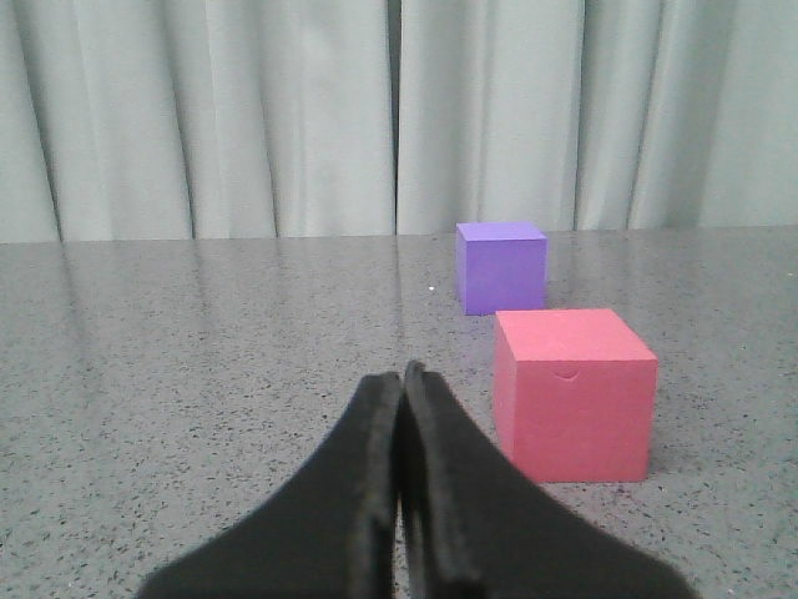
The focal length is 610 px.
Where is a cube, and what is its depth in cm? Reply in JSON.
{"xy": [575, 373], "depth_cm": 25.9}
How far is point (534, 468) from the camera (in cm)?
27.4
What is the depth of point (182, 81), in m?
0.69
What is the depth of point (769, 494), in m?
0.26
